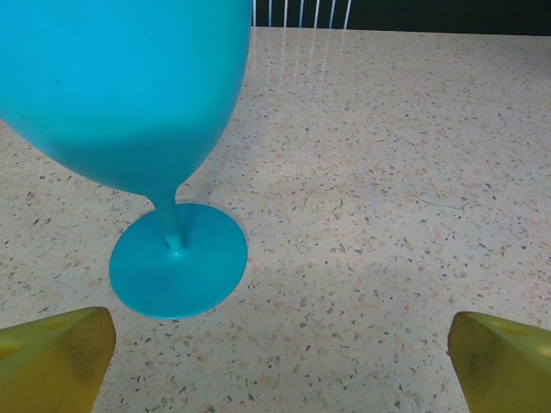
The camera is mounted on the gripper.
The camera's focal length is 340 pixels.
Question: Under 9 cm from the camera, the blue goblet @ (176, 262)?
Answer: Nope

Question: Pick the farther one: point (262, 100) or point (161, 254).
Answer: point (262, 100)

Question: Say which is more distant from the camera: point (251, 120) or point (41, 291).
Answer: point (251, 120)

Question: What's the camera depth reading for point (368, 348), in centimeters? Roughly is fine. Leave out the unit.
Answer: 16

Question: Is it more than 33 cm from the camera to point (213, 238)?
Answer: Nope

Question: Give me the range from the camera to point (90, 231). Use centimeters. Roughly is fine. Leave out the unit.
Answer: 20

